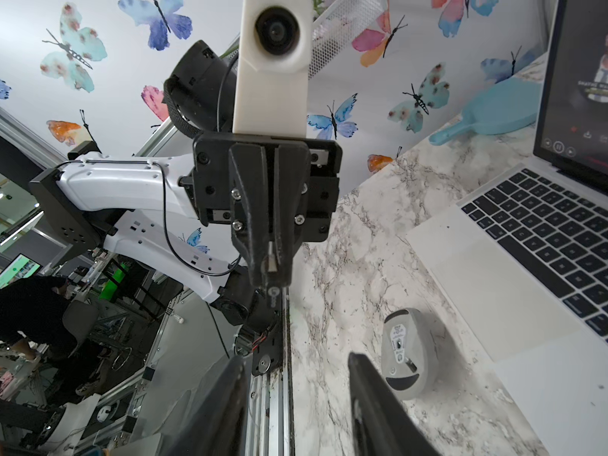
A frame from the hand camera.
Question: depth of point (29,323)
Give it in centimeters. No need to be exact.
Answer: 188 centimeters from the camera.

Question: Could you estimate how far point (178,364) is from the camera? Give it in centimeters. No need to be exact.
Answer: 68 centimeters, roughly.

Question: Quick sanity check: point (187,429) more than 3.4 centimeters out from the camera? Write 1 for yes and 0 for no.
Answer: 1

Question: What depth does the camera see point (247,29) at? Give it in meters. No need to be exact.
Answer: Approximately 0.11 meters.

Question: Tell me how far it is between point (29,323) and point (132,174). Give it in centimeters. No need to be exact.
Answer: Estimated: 264 centimeters.

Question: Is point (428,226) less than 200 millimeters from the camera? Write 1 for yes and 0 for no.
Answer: 0

